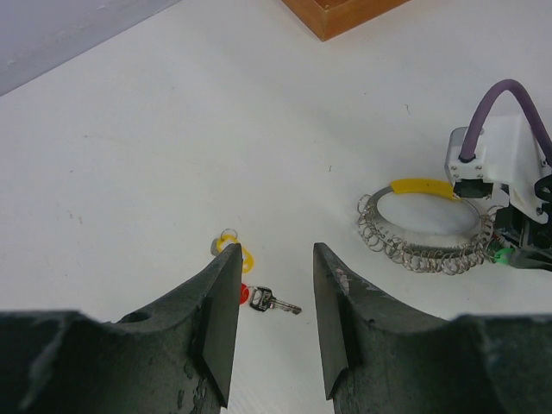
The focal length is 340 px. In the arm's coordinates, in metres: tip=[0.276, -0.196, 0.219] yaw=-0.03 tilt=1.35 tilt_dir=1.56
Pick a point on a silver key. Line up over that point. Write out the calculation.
Silver key: at (263, 301)
Spot straight below the gripper: (292, 319)
Error right in the image ≈ -0.029 m
Error up in the image ≈ 0.017 m
Image right, in the arm's axes = (cos(yaw), sin(yaw)) = (cos(-0.03), sin(-0.03)) = (1.000, -0.030)
Image up, in the arm's axes = (-sin(yaw), cos(yaw)) = (0.030, 1.000)
Move = error right * image right + error up * image up = -0.029 * (1.000, -0.030) + 0.017 * (0.030, 1.000) = (-0.028, 0.018) m
New position = tip + move = (0.276, -0.196) + (-0.028, 0.018) = (0.248, -0.178) m
Length of the move = sqrt((-0.028)^2 + 0.018^2) = 0.033 m
Already lined up (within 0.02 m)? 0.033 >= 0.02, so no
